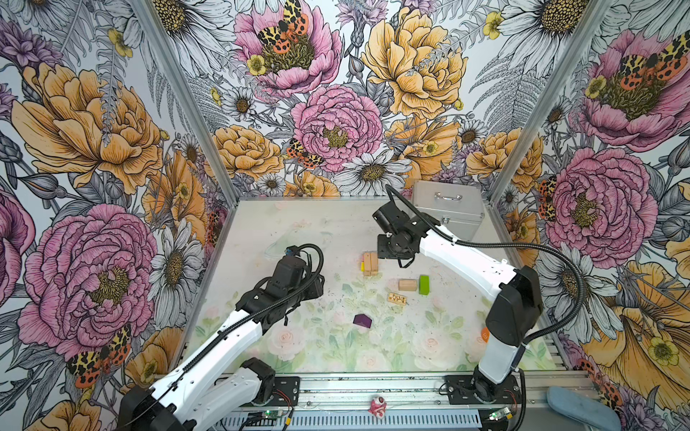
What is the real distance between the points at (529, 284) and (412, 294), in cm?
47.7
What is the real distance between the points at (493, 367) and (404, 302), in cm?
33.7
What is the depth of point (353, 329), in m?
0.869
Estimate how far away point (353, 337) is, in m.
0.852
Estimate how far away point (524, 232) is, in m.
1.069
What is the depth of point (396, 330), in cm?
86.4
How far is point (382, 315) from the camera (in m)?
0.896
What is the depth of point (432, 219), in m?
0.607
